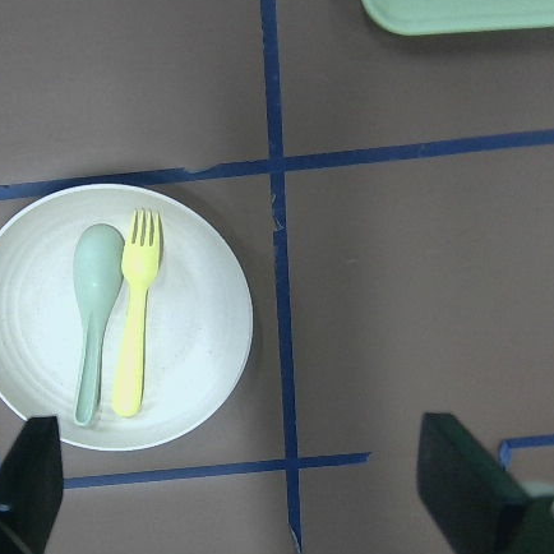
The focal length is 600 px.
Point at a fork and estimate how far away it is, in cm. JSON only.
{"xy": [141, 252], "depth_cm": 41.4}
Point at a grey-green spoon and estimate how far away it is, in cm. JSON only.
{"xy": [98, 254], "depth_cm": 41.7}
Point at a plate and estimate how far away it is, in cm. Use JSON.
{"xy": [24, 319], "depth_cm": 44.9}
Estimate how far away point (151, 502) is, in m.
0.494
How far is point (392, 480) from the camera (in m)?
0.487
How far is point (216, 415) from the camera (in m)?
0.473
